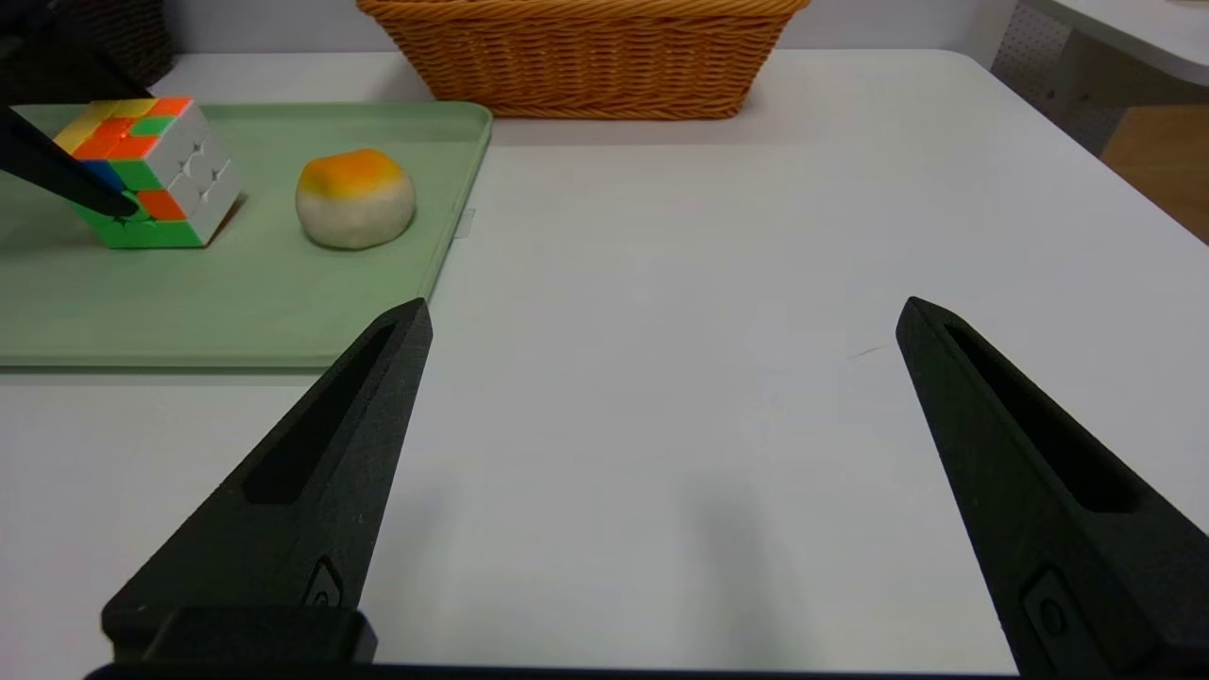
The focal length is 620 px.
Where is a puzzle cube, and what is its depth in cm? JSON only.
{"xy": [144, 144], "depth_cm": 29.3}
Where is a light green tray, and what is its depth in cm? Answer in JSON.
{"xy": [262, 300], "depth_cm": 29.7}
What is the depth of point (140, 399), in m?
0.25
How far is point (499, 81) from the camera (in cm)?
43.3
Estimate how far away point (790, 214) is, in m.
0.36
